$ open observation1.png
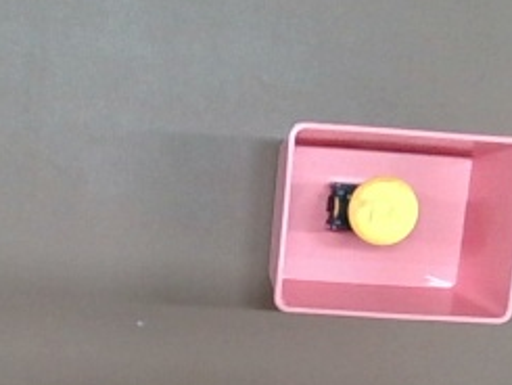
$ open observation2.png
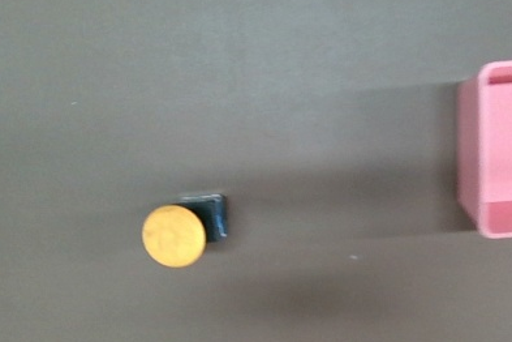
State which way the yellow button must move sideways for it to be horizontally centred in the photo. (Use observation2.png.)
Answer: right
